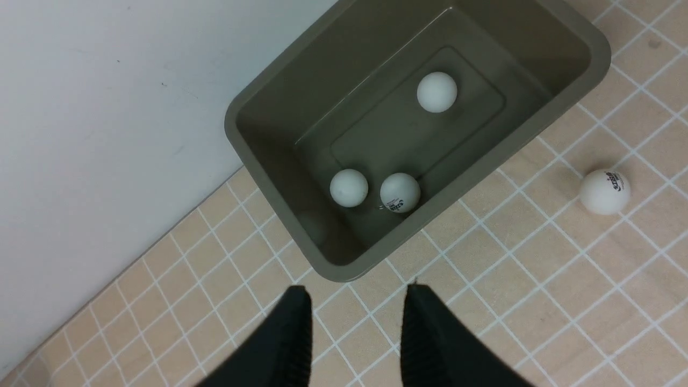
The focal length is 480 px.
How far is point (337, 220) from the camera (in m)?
0.51
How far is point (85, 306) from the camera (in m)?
0.61
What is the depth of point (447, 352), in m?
0.09
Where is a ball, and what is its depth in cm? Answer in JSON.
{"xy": [605, 187], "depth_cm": 41.1}
